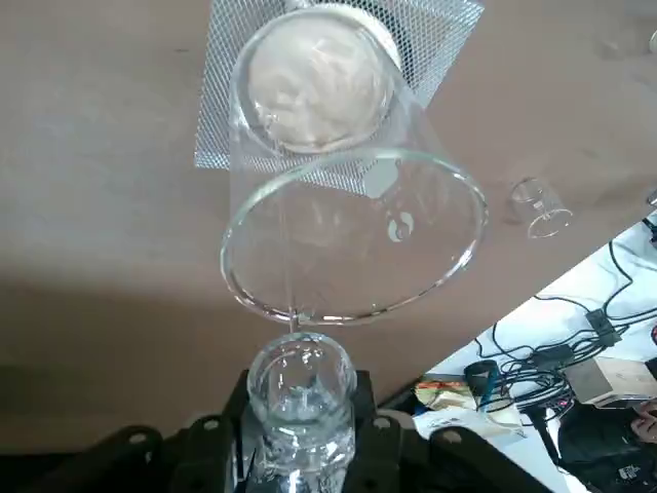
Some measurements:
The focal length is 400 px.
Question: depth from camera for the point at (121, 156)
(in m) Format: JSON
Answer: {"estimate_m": 0.376}

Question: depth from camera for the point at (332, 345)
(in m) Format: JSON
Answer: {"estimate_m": 0.143}

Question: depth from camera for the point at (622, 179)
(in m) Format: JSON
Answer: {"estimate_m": 0.502}

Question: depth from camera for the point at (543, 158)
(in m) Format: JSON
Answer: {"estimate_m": 0.456}

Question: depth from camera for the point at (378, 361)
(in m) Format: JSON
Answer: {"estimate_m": 0.835}

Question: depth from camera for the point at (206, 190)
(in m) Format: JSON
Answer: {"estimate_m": 0.423}

